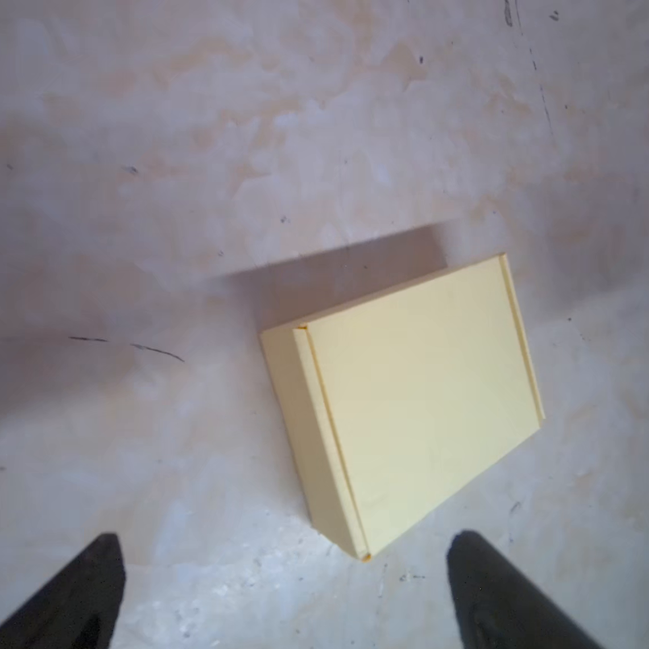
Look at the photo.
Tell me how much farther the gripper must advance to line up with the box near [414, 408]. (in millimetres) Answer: Estimated 92 mm.
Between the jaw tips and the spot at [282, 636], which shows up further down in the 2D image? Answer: The spot at [282, 636] is further down in the 2D image.
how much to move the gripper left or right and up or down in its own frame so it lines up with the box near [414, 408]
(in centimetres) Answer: You'd move 6.4 cm right and 2.6 cm down.
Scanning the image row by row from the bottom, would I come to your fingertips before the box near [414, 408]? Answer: Yes.
